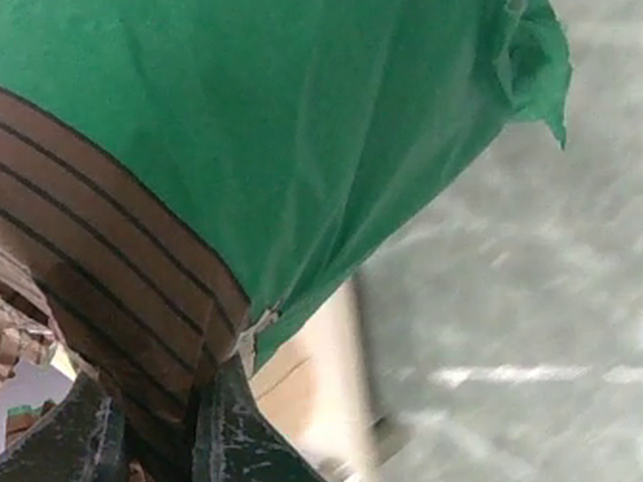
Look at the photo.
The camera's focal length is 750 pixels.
Q1. How far back from the lens is pixel <292, 202>? Measure in cm. No need to be exact.
A1. 12 cm

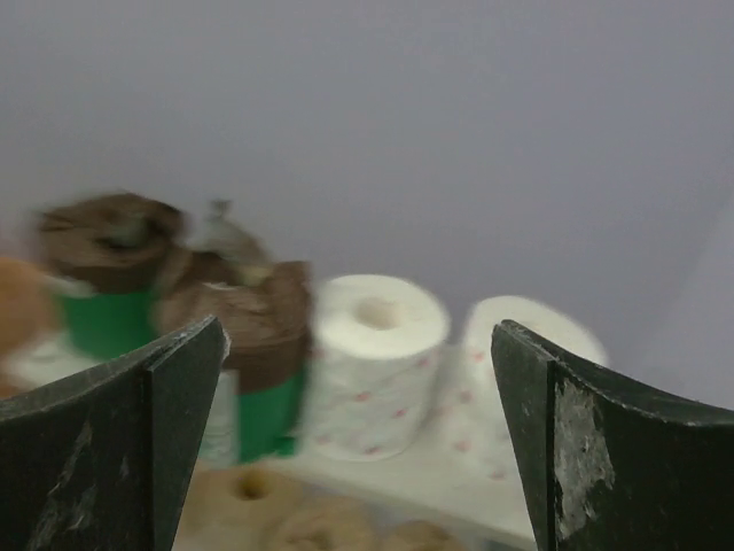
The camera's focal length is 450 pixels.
Q2. How far back from the lens is pixel <102, 318>? Measure in cm. No need to be exact.
A2. 38 cm

